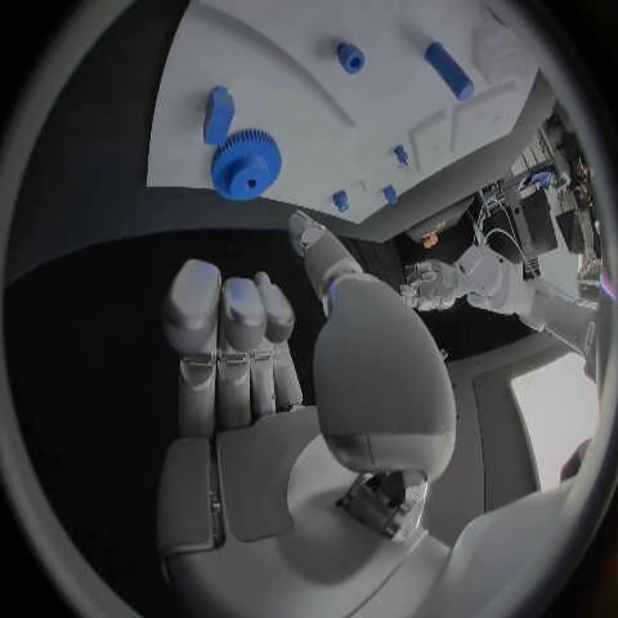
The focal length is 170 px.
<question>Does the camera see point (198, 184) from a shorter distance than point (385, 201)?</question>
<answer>Yep</answer>
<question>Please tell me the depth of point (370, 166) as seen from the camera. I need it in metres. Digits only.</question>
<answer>0.192</answer>
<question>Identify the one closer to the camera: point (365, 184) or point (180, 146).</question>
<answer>point (180, 146)</answer>
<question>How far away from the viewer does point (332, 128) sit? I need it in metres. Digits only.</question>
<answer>0.123</answer>
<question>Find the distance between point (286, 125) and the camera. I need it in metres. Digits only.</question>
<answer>0.109</answer>
